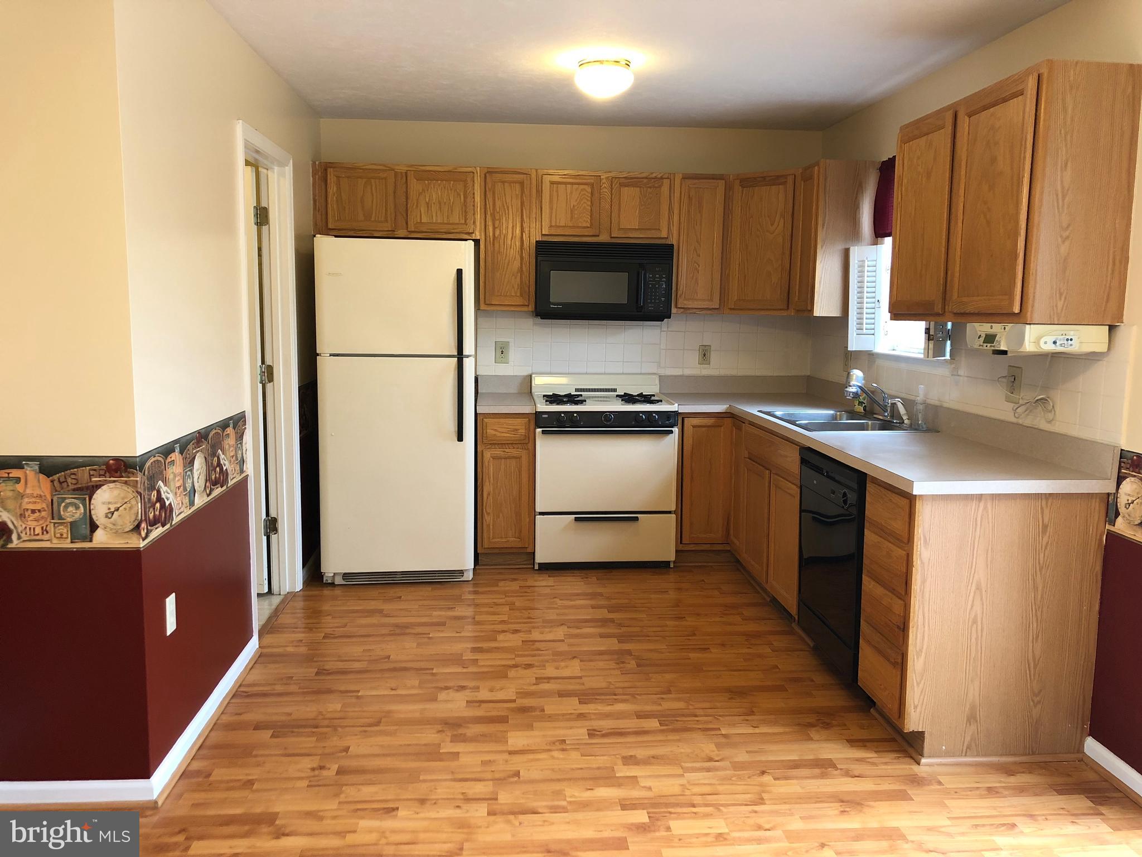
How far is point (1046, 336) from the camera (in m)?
2.914
